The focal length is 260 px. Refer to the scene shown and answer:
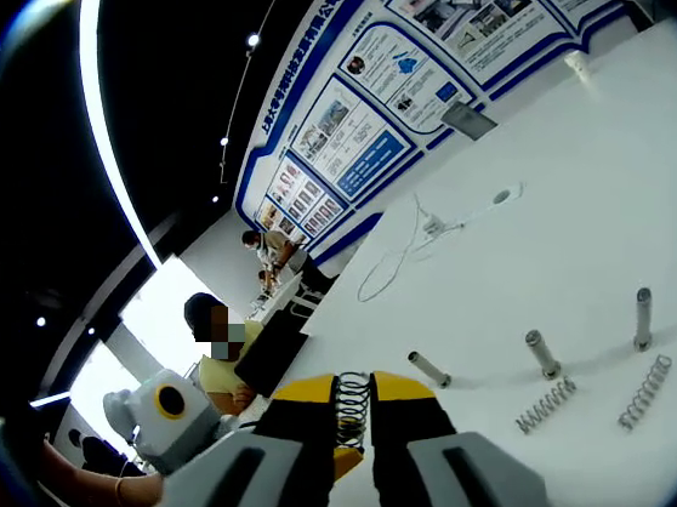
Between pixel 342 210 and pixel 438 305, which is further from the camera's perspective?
pixel 342 210

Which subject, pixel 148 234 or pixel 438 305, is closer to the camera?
pixel 438 305

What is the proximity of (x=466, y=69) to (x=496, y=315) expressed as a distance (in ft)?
6.721

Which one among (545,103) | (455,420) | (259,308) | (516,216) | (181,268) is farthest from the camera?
(181,268)

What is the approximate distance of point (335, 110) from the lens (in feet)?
7.556

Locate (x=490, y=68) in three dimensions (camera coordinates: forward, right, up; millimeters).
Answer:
(1279, 1115, 1407)

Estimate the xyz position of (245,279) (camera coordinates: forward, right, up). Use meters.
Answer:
(4.612, -1.769, -0.492)

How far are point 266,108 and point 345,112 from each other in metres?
1.108

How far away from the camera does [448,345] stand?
270 millimetres

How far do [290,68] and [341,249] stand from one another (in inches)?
104.83

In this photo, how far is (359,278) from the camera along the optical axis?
2.504 feet

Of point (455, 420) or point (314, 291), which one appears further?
point (314, 291)

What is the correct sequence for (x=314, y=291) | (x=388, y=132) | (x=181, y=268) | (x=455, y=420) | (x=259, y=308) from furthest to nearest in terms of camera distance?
1. (x=181, y=268)
2. (x=259, y=308)
3. (x=314, y=291)
4. (x=388, y=132)
5. (x=455, y=420)

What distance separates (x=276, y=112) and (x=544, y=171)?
9.917ft

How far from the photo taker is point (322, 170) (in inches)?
117.58

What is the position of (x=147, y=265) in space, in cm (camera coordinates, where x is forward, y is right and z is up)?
(378.9, -358.7, -21.0)

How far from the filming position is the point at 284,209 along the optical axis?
3961 mm

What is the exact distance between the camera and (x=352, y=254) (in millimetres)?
3890

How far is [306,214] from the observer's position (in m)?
3.754

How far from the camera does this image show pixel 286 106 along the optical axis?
252.5 cm

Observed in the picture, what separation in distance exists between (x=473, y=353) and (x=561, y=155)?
387mm

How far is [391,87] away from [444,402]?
231.5 cm

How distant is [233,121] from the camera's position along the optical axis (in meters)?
2.989
